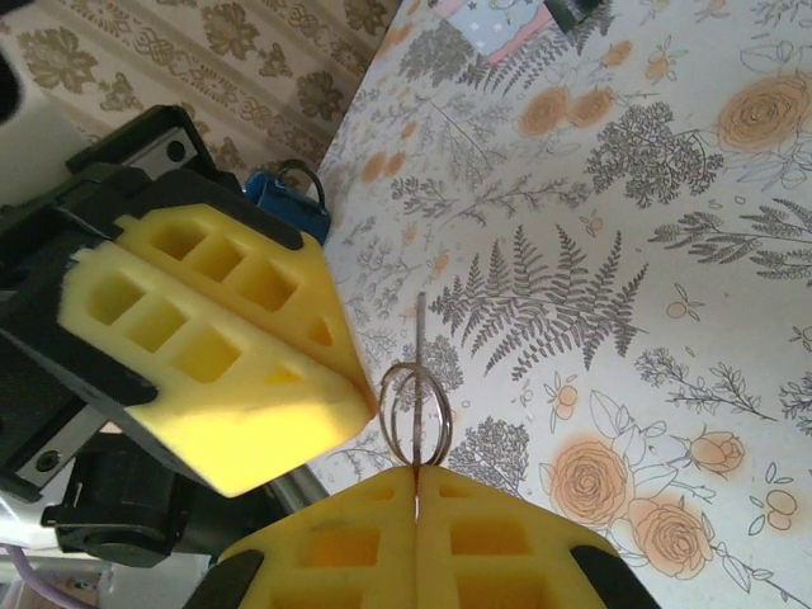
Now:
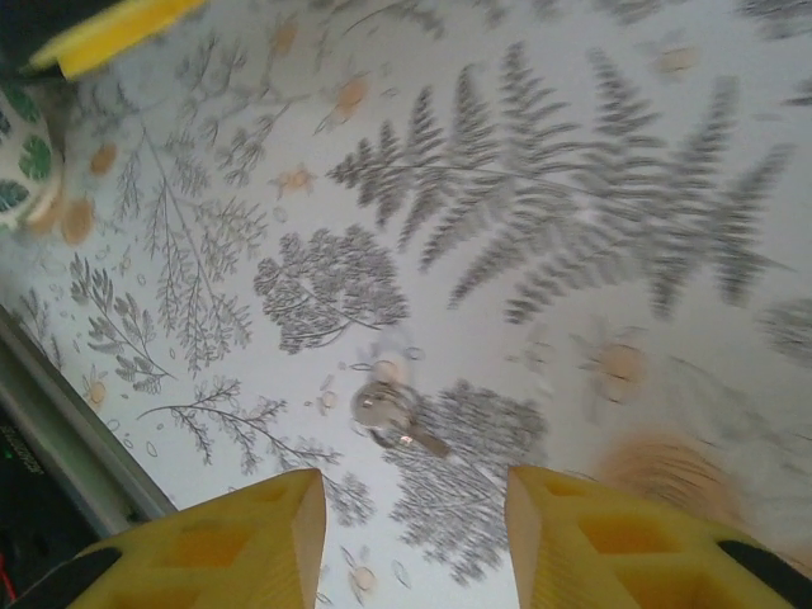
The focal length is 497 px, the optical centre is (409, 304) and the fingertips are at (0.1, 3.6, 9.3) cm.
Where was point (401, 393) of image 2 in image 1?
[458, 427]
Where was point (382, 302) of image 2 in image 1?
[451, 377]
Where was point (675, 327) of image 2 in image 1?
[594, 373]
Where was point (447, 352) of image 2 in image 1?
[482, 401]
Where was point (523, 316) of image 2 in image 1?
[519, 376]
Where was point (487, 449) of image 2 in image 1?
[500, 455]
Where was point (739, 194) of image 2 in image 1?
[623, 294]
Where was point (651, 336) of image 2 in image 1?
[582, 379]
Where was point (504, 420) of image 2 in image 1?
[509, 437]
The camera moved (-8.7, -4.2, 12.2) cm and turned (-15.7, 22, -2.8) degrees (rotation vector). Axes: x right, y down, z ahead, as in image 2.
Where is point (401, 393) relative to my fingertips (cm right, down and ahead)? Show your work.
Match in image 1: (458, 427)
Lens distortion: small
With the camera's turn undone = (458, 427) rotated by (15.7, -22, 2.8) degrees = (260, 286)
Disparity in x = 260 - 401 = -141 px
Pixels from centre = 260 - 409 = -149 px
Depth = (focal length × move right - pixels from centre × move ahead) / disparity = (497 × (-8.7) - (-149) × 12.2) / (-141) = (-4323.9 - (-1817.8)) / (-141) = -2506.1 / (-141) = 17.8 cm
Right of the camera = (x - centre x) × depth / focal length = (401 - 409) × 17.8 / 497 = -0.3 cm
Down from the camera = (y - centre y) × depth / focal length = (393 - 304) × 17.8 / 497 = 3.2 cm
Offset = (right, down, depth) - fingertips = (-0.3, 3.2, 17.8) - (0.1, 3.6, 9.3) = (-0.4, -0.4, 8.5) cm
Between the fingers? no
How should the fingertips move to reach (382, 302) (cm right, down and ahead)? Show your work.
Match in image 1: (451, 377)
Lens distortion: small
With the camera's turn undone = (451, 377) rotated by (15.7, -22, 2.8) degrees = (254, 236)
Disparity in x = 254 - 382 = -128 px
Pixels from centre = 254 - 409 = -155 px
Depth = (focal length × move right - pixels from centre × move ahead) / disparity = (497 × (-8.7) - (-155) × 12.2) / (-128) = (-4323.9 - (-1891)) / (-128) = -2432.9 / (-128) = 19.0 cm
Right of the camera = (x - centre x) × depth / focal length = (382 - 409) × 19.0 / 497 = -1.0 cm
Down from the camera = (y - centre y) × depth / focal length = (302 - 304) × 19.0 / 497 = -0.1 cm
Offset = (right, down, depth) - fingertips = (-1.0, -0.1, 19.0) - (0.1, 3.6, 9.3) = (-1.1, -3.7, 9.7) cm
Between the fingers? no
